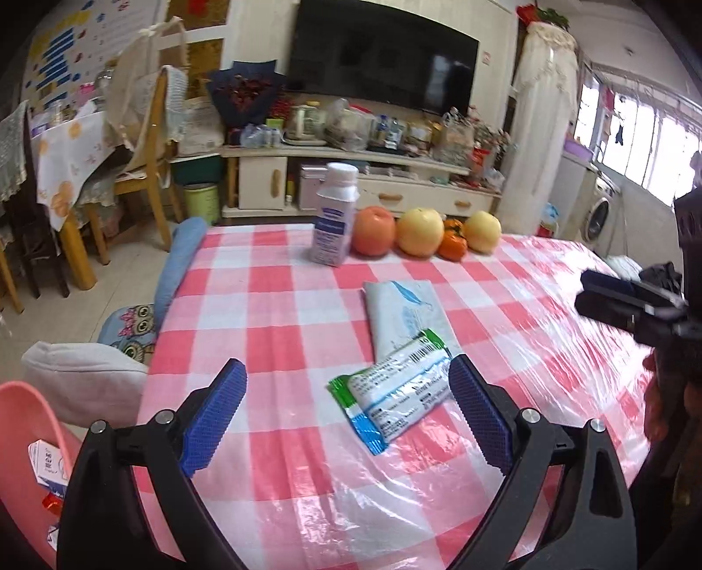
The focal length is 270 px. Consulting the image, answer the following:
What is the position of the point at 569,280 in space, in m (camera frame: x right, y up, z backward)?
(0.509, 0.012, -0.459)

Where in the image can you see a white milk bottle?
(334,215)

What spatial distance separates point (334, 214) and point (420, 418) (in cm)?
25.0

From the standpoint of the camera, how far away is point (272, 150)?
1.160 m

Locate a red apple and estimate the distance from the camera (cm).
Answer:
(374,230), 37.8 cm

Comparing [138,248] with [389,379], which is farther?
[138,248]

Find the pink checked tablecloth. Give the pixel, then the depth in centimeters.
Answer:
[271, 307], 29.0 centimeters

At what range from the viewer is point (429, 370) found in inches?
8.19

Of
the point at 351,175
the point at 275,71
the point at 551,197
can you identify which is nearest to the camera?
the point at 351,175

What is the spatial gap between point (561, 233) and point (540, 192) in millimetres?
699

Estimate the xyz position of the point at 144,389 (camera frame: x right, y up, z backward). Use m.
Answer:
(-0.183, -0.093, -0.178)

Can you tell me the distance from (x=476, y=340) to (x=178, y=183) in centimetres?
155.1

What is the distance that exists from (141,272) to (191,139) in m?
0.742

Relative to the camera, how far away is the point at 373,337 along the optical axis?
10.46 inches

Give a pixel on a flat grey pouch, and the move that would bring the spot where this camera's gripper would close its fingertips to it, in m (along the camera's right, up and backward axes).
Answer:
(401, 315), offset (0.059, 0.003, -0.155)

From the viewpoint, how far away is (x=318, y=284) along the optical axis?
0.336 meters

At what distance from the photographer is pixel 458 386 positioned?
0.099m

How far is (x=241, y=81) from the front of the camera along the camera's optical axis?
1028mm

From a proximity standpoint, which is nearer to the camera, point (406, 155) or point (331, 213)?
point (331, 213)

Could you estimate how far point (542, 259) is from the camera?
52.1 centimetres

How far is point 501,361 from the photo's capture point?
263 mm

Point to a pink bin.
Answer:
[26, 443]
